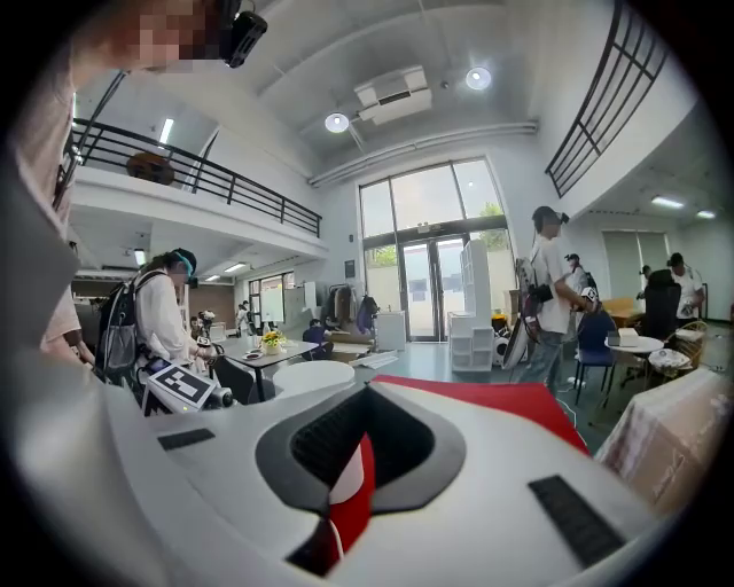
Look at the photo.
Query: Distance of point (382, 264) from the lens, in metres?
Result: 4.25 m
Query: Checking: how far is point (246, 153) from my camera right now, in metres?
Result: 2.63 m
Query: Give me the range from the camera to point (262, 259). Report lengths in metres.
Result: 4.40 m
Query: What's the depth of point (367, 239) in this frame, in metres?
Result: 4.36 m
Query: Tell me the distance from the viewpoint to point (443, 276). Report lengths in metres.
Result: 3.80 m
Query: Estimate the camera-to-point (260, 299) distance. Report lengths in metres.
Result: 5.72 m
